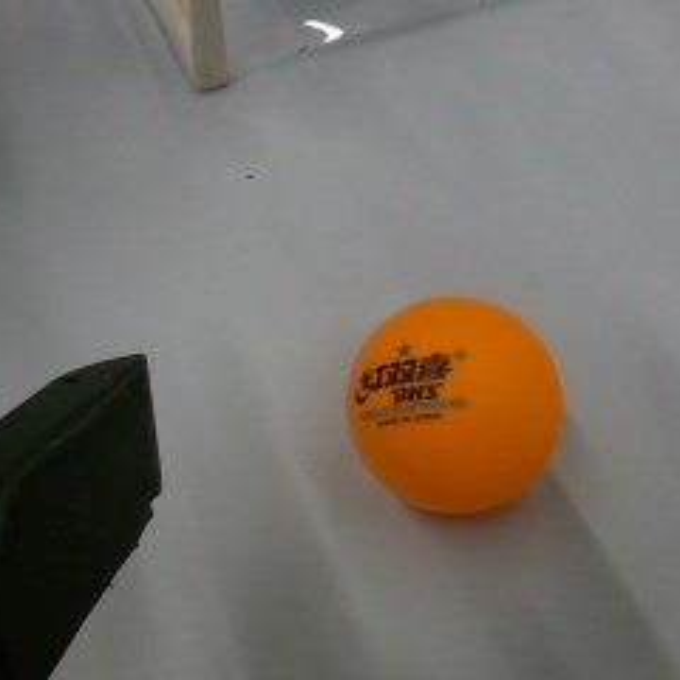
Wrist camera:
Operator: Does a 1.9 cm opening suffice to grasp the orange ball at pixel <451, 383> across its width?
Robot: No.
